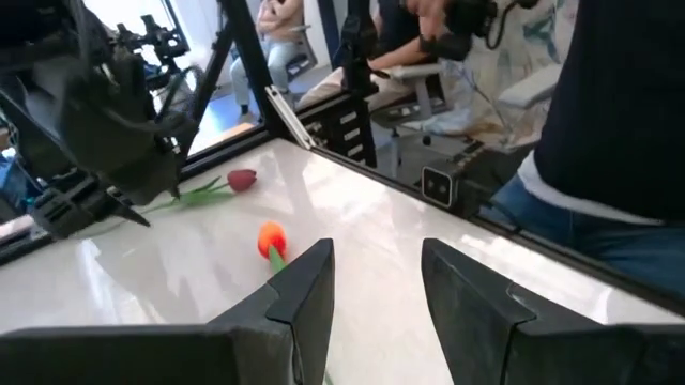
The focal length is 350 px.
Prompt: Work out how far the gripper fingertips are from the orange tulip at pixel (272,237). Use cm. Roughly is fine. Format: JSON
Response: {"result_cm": 30}

